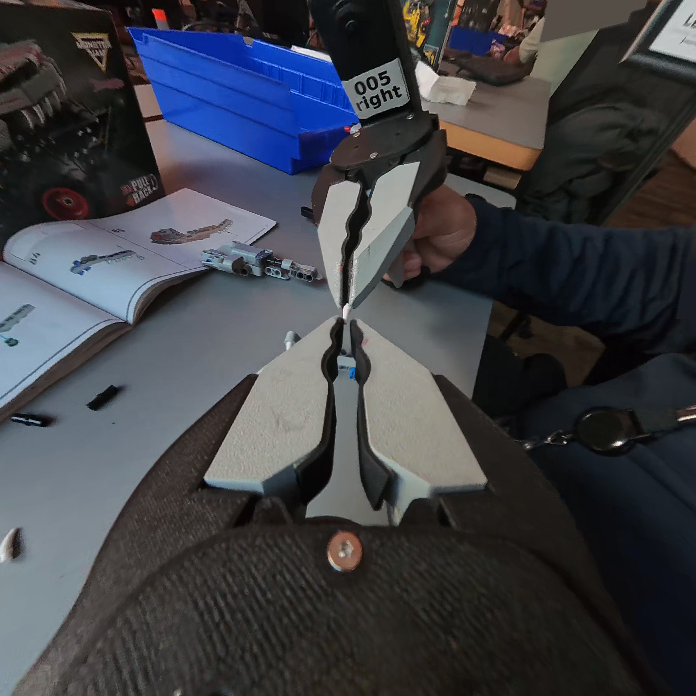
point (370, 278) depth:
15 cm
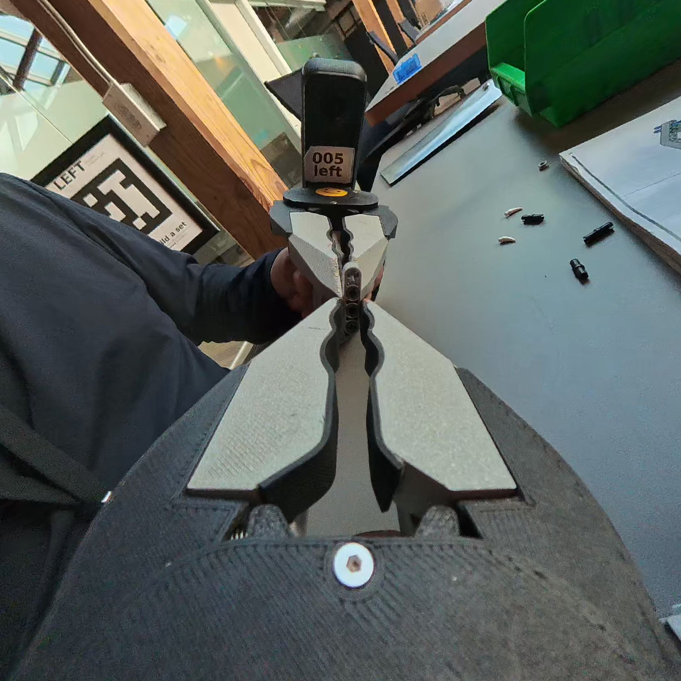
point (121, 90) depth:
75 cm
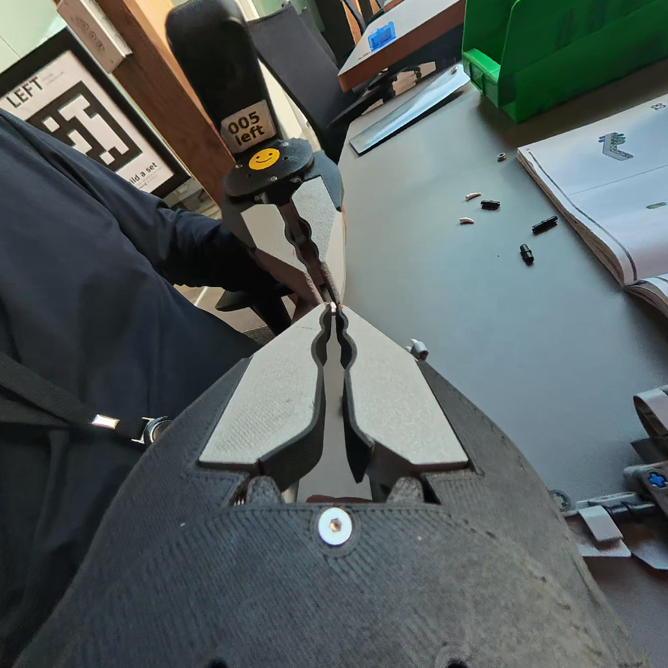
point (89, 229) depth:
27 cm
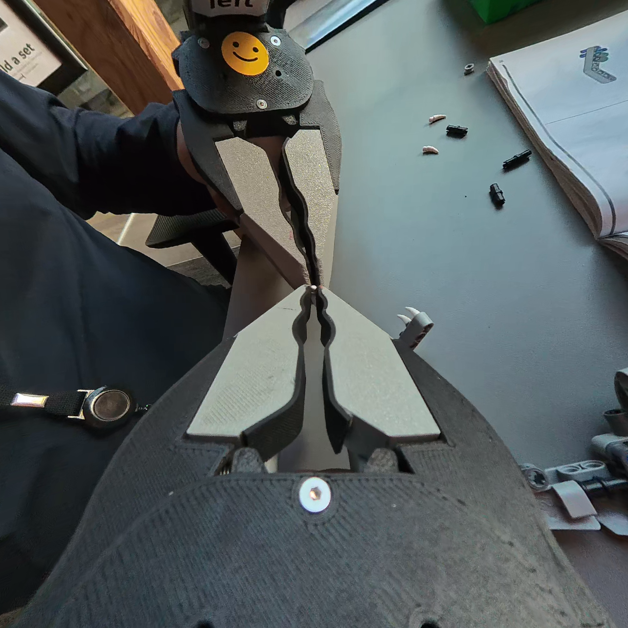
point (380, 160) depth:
23 cm
